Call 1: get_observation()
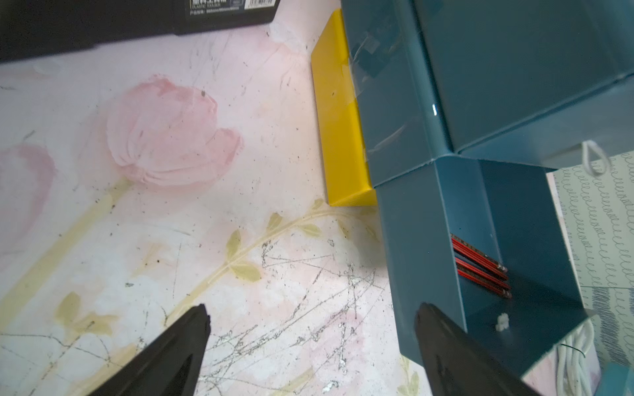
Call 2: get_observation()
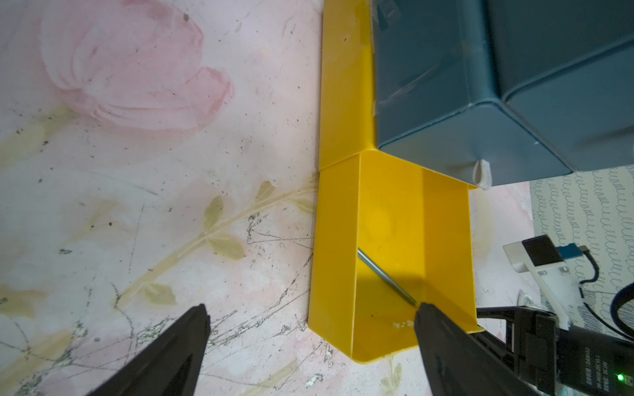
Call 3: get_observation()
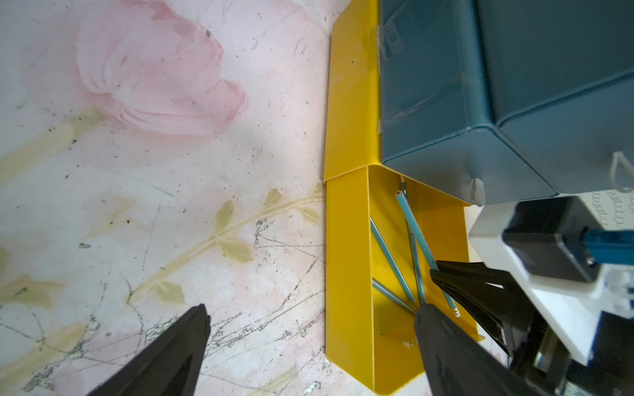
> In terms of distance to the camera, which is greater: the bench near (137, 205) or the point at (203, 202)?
point at (203, 202)
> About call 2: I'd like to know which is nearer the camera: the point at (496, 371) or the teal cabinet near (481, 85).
point at (496, 371)
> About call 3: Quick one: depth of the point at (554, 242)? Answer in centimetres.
10.6
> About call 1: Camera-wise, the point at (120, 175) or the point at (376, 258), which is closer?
point at (120, 175)
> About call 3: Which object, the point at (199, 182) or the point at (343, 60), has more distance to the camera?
point at (343, 60)
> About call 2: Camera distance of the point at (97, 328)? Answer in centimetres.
12.8
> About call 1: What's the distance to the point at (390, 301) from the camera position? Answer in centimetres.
27.5
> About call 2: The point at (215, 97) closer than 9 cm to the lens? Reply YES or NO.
NO
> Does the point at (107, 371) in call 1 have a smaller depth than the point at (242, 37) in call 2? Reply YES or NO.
YES
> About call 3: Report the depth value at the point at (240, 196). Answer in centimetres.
18.9
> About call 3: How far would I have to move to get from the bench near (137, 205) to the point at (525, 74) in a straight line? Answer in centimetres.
23.9
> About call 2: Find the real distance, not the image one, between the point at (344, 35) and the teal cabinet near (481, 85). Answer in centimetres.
15.1
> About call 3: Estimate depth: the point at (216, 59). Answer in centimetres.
19.8
